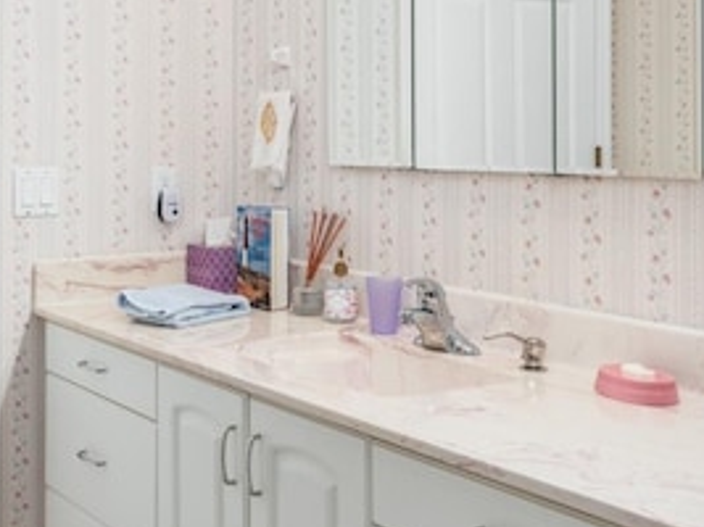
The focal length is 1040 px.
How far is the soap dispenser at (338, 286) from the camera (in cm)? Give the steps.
Opposite edges: (340, 249), (340, 322)
Physical size ≈ 17.1 cm
Size in pixels = 322 − 249 = 73 px
Depth = focal length × physical size ÷ size in pixels = 1040 × 17.1 ÷ 73 = 243.6 cm
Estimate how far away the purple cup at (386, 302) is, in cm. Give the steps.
Opposite edges: (383, 275), (383, 336)
Physical size ≈ 13.2 cm
Size in pixels = 336 − 275 = 61 px
Depth = focal length × physical size ÷ size in pixels = 1040 × 13.2 ÷ 61 = 225.0 cm
